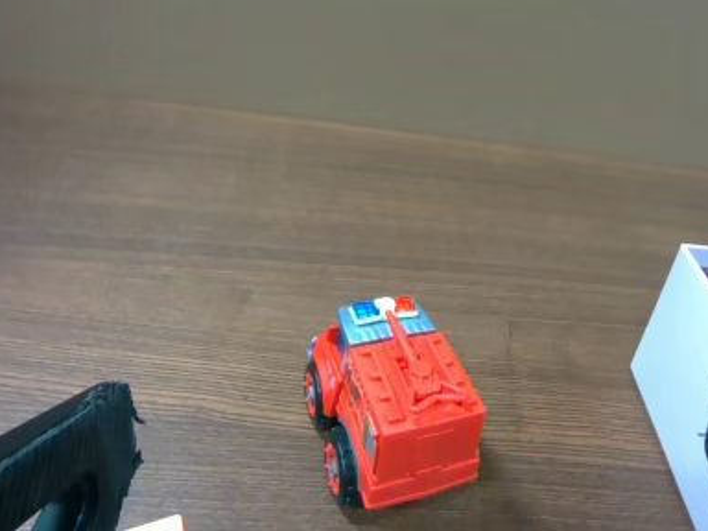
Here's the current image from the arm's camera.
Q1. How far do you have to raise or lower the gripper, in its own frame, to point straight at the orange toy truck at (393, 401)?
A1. down 9.7 cm

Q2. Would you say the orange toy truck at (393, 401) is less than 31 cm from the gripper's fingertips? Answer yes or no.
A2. yes

